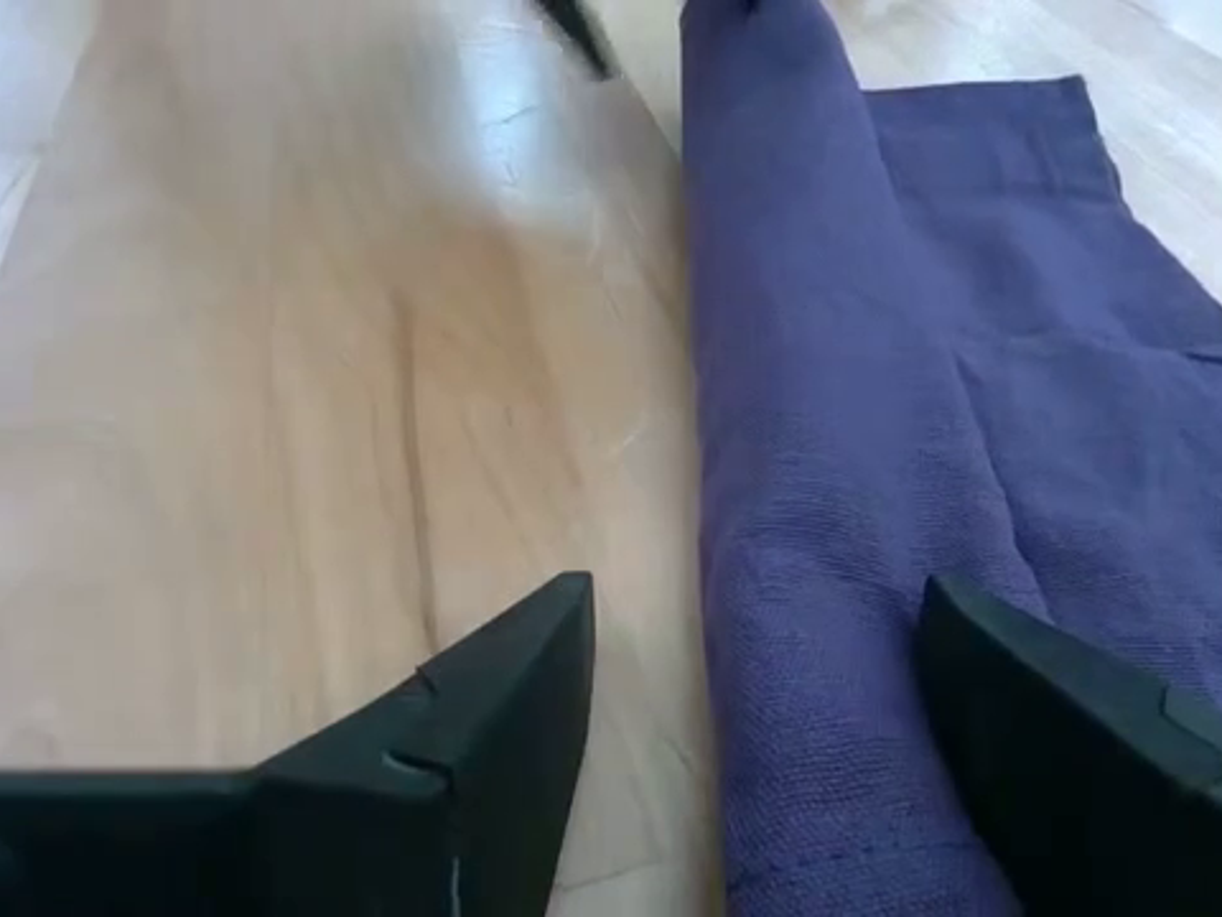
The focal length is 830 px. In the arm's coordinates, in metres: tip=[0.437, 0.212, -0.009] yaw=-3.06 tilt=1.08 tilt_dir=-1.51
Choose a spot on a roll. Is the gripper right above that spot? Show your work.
Roll: pixel (800, 485)
Going straight down, the gripper lands at: (767, 601)
Error right in the image ≈ 0.005 m
Error up in the image ≈ 0.018 m
Image right, in the arm's axes = (cos(yaw), sin(yaw)) = (cos(-3.06), sin(-3.06)) = (-0.997, -0.082)
Image up, in the arm's axes = (-sin(yaw), cos(yaw)) = (0.082, -0.997)
Move = error right · image right + error up · image up = 0.005 · (-0.997, -0.082) + 0.018 · (0.082, -0.997) = (-0.004, -0.018) m
Target = tip + move = (0.437, 0.212) + (-0.004, -0.018) = (0.433, 0.194) m
Length of the move = √((-0.004)² + (-0.018)²) = 0.018 m
Lined up (within 0.02 m)? 0.018 < 0.02, so yes
